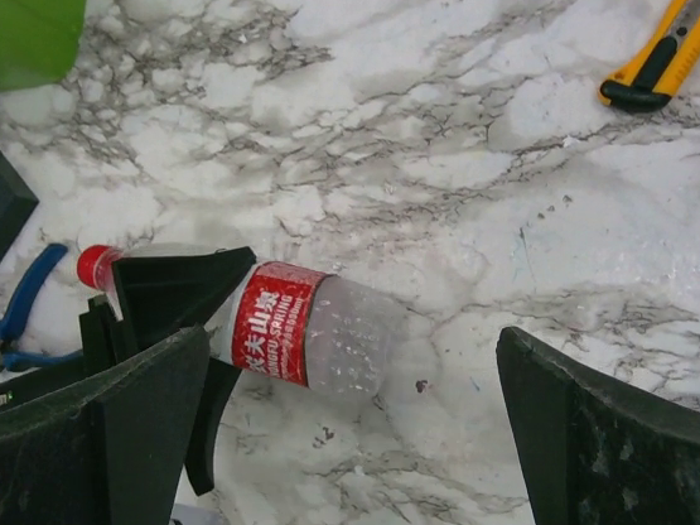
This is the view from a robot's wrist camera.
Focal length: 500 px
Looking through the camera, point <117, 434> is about 99 millimeters away.
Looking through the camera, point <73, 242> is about 481 millimeters away.
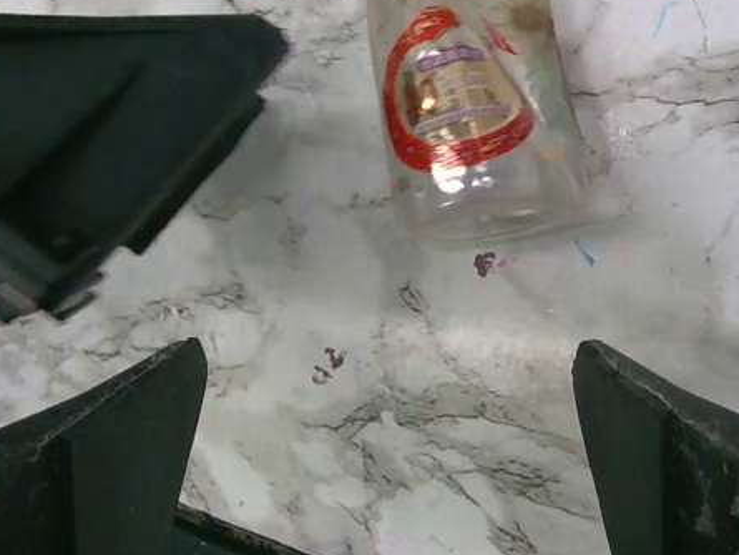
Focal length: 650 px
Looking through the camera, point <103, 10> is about 327 millimeters away.
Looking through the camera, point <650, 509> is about 99 millimeters away.
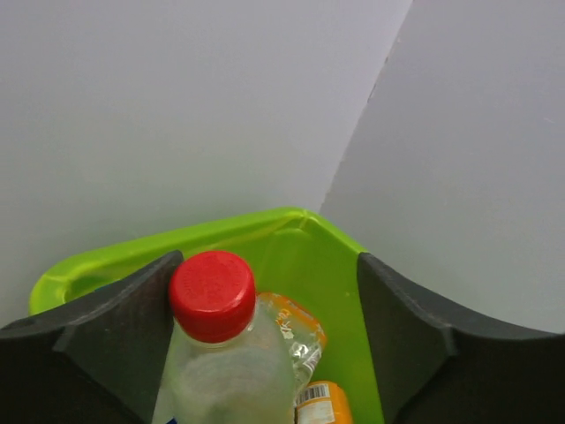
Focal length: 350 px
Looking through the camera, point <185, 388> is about 127 millimeters away.
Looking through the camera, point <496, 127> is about 368 millimeters away.
